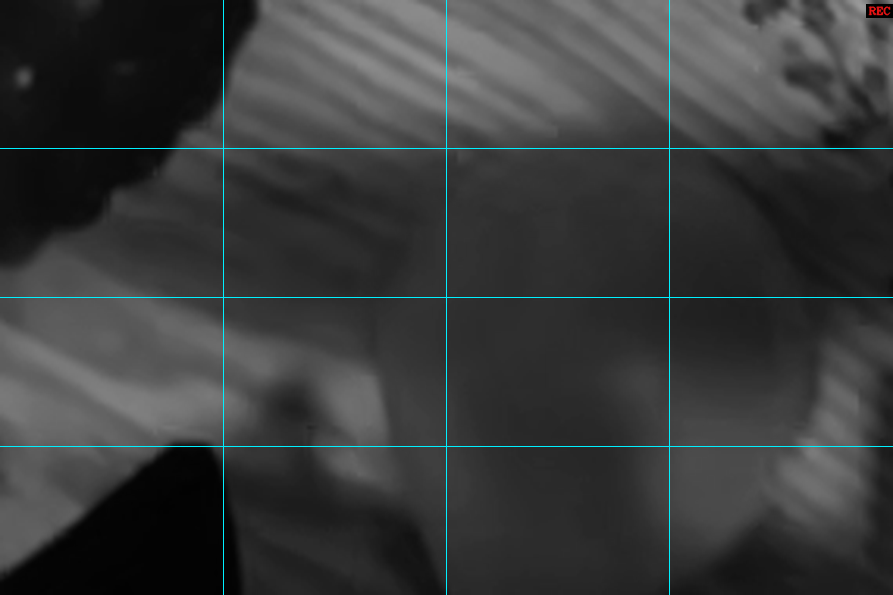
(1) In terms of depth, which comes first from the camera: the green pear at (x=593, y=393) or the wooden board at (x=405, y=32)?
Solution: The green pear
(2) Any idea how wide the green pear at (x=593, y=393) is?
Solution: 2.6in
